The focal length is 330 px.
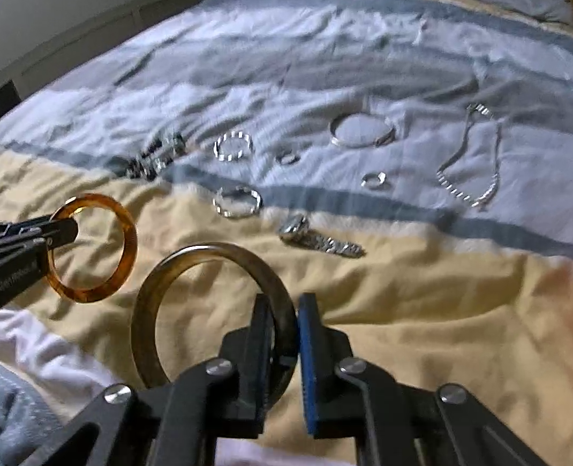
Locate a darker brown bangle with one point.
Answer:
(161, 285)

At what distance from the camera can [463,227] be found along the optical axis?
0.223 meters

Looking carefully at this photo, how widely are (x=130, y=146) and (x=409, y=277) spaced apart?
32.9cm

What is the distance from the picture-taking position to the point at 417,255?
20.4cm

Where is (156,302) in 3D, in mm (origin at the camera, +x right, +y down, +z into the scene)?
(-57, 31, 135)

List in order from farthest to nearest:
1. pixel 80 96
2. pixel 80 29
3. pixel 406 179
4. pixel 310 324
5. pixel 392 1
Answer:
pixel 80 29 > pixel 392 1 > pixel 80 96 > pixel 406 179 > pixel 310 324

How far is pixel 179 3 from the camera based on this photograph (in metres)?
1.556

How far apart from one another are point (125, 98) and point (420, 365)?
53.2cm

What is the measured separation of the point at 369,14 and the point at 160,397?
0.901 metres

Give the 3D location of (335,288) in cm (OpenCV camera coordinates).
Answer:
(3.0, 3.4, 19.7)

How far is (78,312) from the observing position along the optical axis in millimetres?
210

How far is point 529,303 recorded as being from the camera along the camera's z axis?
0.174 meters

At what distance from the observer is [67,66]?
1.096m

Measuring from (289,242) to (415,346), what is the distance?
0.114m

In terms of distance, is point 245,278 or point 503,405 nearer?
point 503,405

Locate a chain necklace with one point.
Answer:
[472,172]

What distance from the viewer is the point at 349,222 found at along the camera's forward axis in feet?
0.782

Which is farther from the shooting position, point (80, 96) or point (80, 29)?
point (80, 29)

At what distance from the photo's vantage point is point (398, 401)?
0.065m
